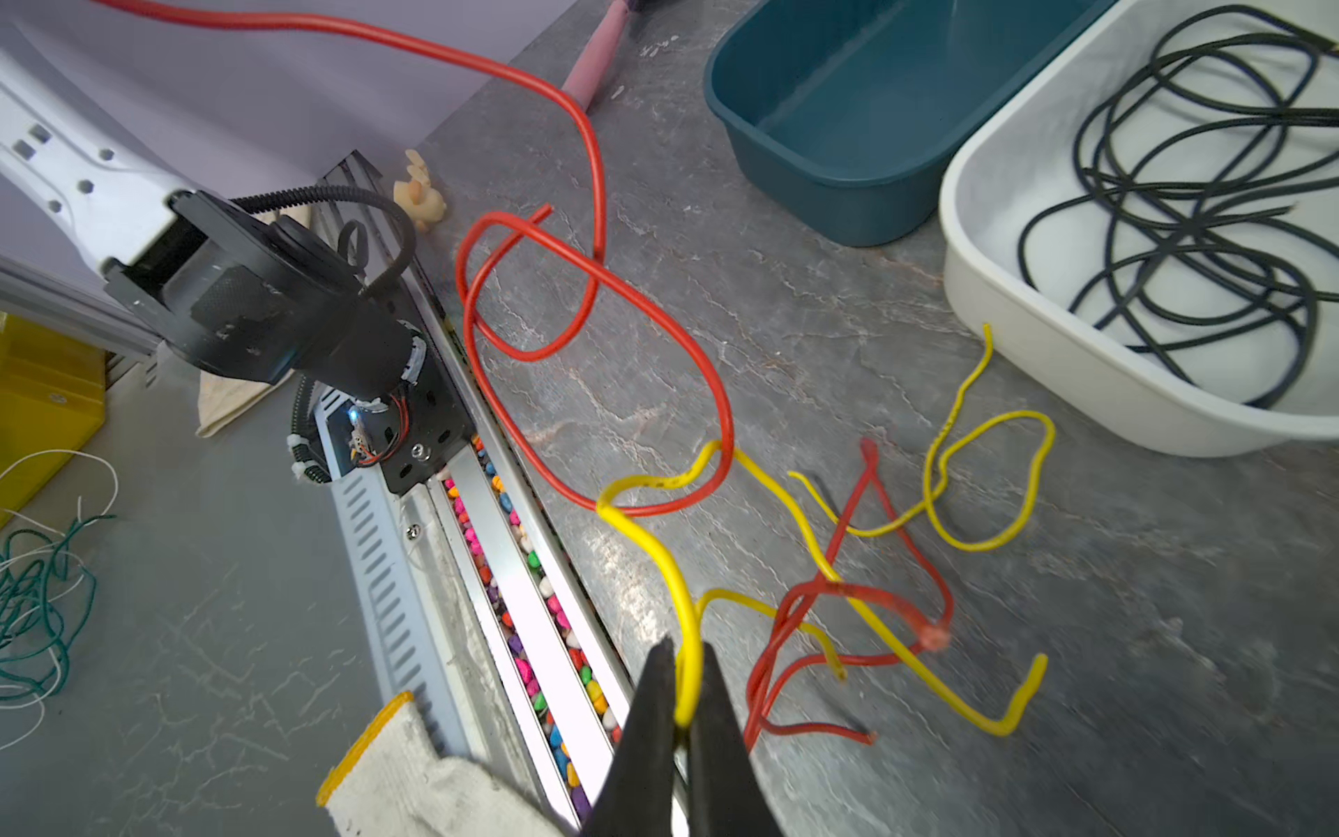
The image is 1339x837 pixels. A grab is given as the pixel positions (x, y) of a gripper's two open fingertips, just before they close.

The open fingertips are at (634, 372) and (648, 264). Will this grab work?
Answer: Yes

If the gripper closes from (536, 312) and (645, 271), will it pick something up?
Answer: Yes

